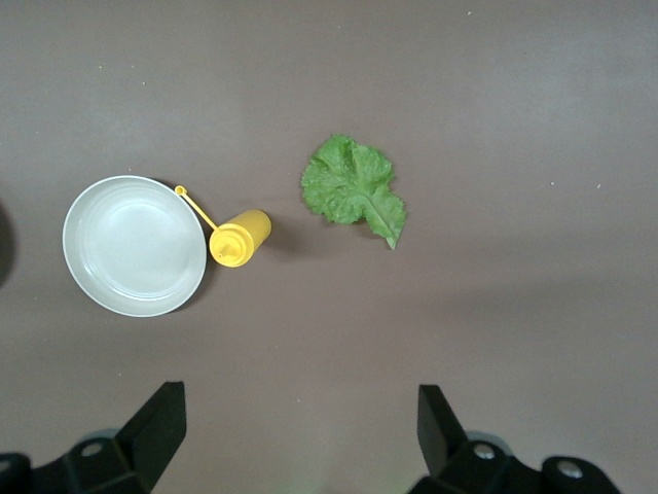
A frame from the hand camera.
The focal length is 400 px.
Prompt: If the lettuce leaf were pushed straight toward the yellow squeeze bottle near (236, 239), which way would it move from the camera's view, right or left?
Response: left

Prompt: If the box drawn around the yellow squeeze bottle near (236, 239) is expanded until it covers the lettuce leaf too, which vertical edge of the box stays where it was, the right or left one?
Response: left

